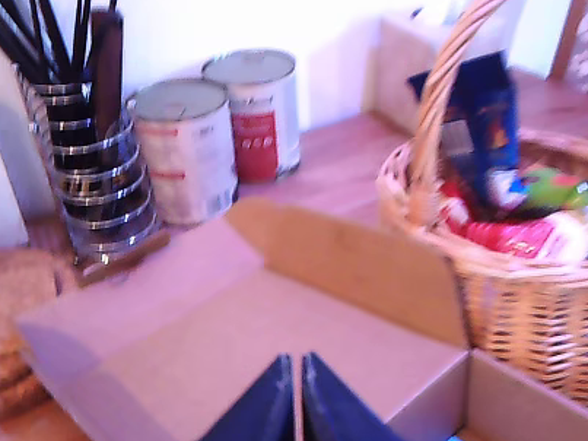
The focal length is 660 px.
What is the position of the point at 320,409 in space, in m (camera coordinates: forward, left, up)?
(0.105, -0.004, -0.030)

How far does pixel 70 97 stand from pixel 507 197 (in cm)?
36.2

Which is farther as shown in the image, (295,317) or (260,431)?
(295,317)

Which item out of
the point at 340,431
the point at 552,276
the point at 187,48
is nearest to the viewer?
the point at 340,431

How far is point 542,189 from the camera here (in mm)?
493

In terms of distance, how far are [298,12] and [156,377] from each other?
476 mm

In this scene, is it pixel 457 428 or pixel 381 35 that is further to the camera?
pixel 381 35

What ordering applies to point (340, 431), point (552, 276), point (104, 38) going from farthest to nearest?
point (104, 38)
point (552, 276)
point (340, 431)

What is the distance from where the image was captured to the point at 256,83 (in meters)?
0.677

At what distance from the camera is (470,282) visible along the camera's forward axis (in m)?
0.425

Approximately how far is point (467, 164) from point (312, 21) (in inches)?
14.01

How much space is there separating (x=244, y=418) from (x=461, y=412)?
0.385 meters

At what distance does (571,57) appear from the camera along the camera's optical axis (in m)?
0.908

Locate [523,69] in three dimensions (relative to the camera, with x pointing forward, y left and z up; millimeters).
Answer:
(980, -333, 220)

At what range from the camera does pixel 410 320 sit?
0.462 meters

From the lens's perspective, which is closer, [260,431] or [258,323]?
[260,431]

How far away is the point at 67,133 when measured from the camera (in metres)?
0.571

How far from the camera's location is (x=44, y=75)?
0.556 meters

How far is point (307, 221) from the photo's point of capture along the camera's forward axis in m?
0.505

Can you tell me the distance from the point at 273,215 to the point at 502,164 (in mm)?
179

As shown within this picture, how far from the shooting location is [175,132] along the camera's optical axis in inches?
24.12

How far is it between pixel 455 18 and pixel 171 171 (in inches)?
18.54

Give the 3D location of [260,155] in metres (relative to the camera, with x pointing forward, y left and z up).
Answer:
(0.715, 0.036, 0.070)
